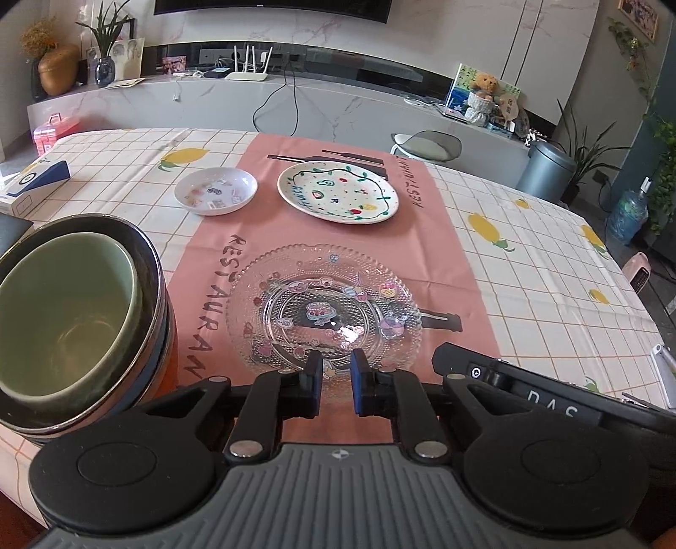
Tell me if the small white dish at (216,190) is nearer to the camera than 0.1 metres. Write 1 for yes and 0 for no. 0
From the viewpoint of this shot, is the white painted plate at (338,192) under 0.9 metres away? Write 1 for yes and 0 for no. 1
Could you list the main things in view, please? Gripper, plates, small dish, stacked bowls, pink mat, tablecloth, box, router, plants, bin
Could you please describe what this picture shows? A black gripper is held over a table with a tiled-look, fruit-patterned cloth and a pink mat, on which there are a clear patterned plate and two white decorated dishes, with a stack of bowls to the left.
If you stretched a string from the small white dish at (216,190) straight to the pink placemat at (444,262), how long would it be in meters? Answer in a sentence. Measured point to point, the small white dish at (216,190) and the pink placemat at (444,262) are 0.273 metres apart.
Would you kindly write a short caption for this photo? A gripper reaches over a table set with decorated dishes and stacked bowls.
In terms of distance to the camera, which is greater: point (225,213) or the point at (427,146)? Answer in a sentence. Between point (225,213) and the point at (427,146), the one lying at greater depth is the point at (427,146).
